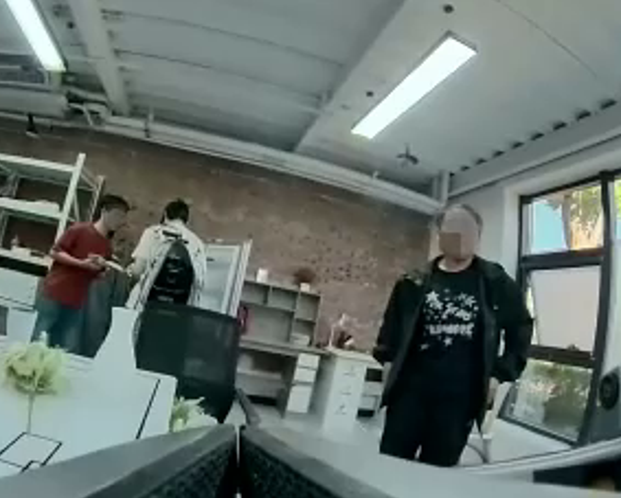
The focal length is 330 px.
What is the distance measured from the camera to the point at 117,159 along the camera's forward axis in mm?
2932

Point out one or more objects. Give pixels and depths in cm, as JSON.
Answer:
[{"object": "flower", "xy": [34, 367], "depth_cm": 45.0}]

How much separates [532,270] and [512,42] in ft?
6.889

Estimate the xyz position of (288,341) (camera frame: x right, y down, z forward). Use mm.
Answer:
(-204, 939, 3319)

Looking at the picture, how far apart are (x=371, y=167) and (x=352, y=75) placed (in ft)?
5.661

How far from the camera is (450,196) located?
12.481 feet

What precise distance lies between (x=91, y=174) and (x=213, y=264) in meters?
1.543

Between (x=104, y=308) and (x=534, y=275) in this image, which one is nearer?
(x=104, y=308)

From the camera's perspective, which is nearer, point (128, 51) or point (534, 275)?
point (128, 51)

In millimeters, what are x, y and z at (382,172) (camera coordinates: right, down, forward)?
(876, -910, 4002)

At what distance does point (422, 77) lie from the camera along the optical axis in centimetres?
187.6

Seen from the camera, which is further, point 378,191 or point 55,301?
point 378,191

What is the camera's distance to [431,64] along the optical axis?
175.1cm

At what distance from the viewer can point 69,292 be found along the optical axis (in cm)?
200.1

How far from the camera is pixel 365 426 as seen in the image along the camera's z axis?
314.3cm

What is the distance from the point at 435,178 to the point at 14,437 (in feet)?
13.847

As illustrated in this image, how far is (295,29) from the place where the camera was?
201.7 centimetres

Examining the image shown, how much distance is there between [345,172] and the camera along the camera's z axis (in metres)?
3.347
